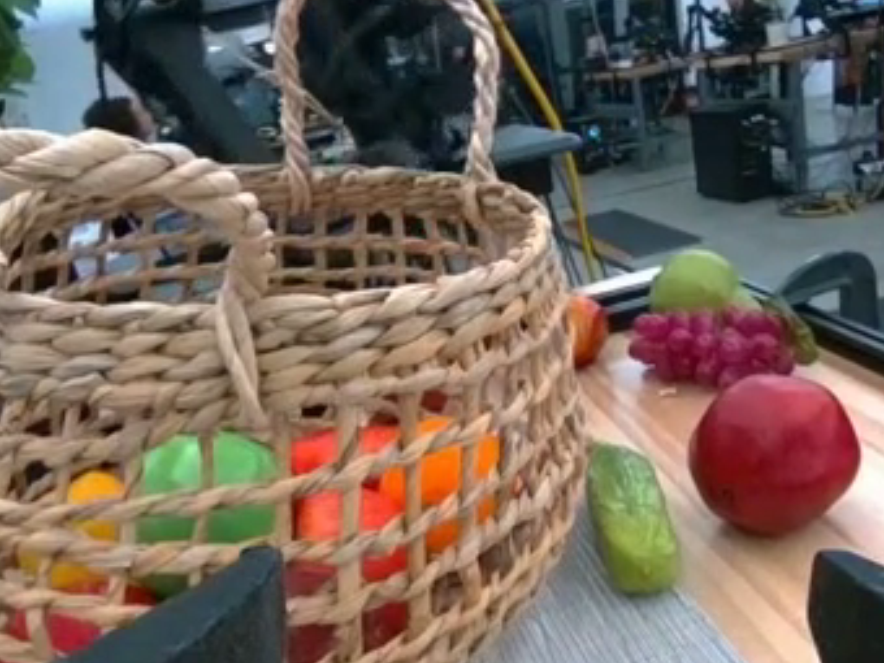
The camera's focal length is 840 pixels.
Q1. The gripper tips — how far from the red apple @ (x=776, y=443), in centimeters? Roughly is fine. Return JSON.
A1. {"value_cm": 32}

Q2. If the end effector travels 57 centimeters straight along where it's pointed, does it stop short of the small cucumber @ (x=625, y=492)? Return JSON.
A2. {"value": false}

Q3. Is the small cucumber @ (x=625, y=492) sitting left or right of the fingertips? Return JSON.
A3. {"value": "right"}

